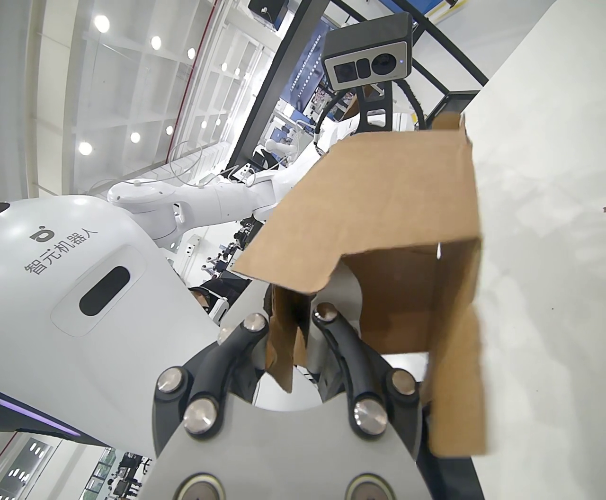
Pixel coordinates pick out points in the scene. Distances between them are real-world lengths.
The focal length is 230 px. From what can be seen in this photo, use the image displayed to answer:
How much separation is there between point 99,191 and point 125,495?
4.51 meters

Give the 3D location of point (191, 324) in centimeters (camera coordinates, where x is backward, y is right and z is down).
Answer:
(-33.7, -15.8, 11.1)

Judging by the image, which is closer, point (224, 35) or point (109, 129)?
point (109, 129)

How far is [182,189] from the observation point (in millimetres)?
463

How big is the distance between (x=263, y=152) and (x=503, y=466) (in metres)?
2.18

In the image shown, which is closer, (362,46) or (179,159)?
(362,46)

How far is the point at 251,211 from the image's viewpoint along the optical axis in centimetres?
50.9

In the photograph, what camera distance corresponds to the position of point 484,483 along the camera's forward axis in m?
0.19

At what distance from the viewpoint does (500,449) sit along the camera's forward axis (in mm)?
191

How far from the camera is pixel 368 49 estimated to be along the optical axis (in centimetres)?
15.9

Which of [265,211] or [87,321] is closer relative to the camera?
[87,321]

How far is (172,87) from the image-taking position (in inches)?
166.61

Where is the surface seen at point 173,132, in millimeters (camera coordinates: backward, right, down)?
(-4857, -2757, -2541)

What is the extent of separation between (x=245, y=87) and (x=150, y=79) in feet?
5.78

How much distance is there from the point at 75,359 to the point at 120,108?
16.132 ft

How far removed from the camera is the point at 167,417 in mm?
60

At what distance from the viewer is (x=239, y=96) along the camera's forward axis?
4.71 meters
